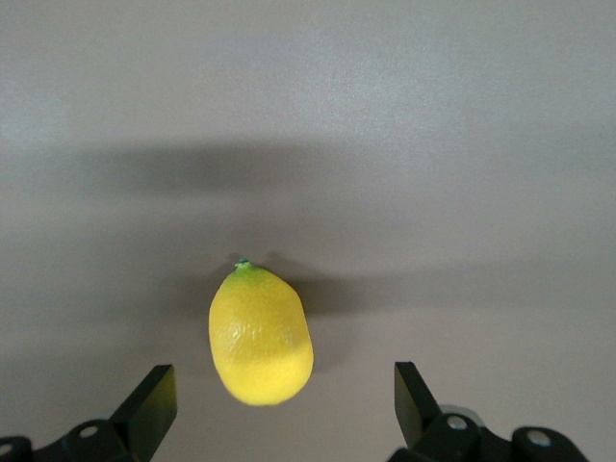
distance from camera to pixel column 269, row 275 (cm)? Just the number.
23.2
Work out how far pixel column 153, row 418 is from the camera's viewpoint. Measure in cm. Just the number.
12.8
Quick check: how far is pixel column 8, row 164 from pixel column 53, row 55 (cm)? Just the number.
7.5
